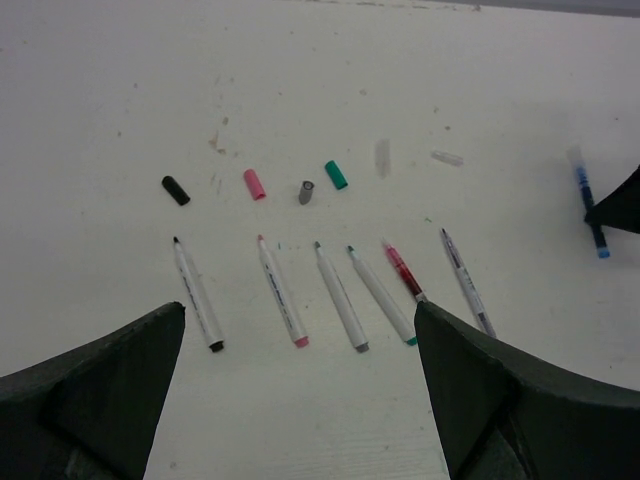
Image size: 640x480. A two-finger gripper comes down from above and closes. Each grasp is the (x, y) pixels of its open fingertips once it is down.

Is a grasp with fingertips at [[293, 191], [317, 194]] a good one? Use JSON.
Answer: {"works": true}

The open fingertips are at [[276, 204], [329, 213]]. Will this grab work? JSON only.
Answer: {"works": false, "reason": "slips"}

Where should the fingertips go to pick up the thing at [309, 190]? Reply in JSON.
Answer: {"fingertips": [[289, 192], [321, 197]]}

